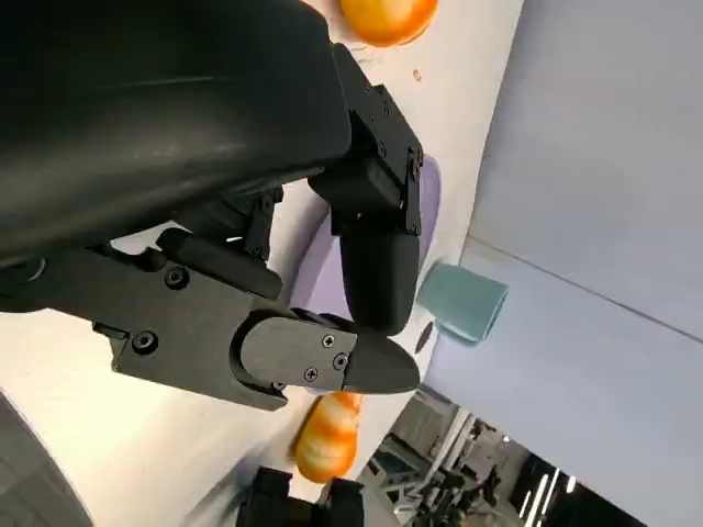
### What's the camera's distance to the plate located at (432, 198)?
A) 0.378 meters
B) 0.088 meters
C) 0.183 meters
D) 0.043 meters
A)

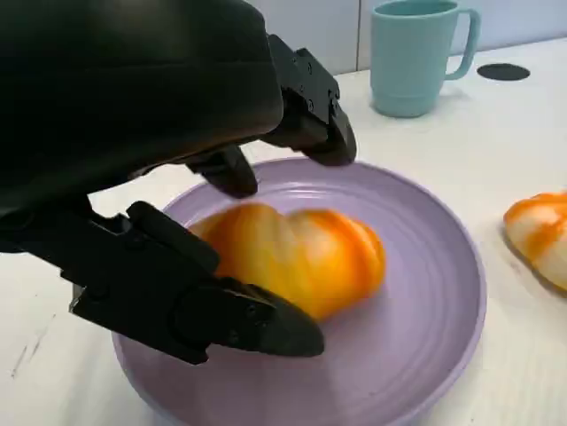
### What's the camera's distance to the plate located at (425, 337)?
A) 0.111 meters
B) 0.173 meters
B)

